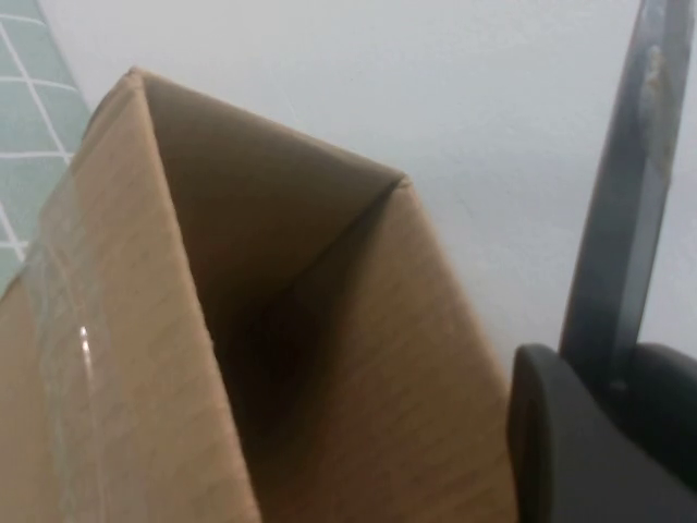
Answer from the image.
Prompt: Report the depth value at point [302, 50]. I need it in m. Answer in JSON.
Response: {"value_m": 0.478}

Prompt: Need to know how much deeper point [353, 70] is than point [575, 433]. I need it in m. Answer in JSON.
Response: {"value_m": 0.368}

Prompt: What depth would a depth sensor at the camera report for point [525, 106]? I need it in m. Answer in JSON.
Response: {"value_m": 0.394}

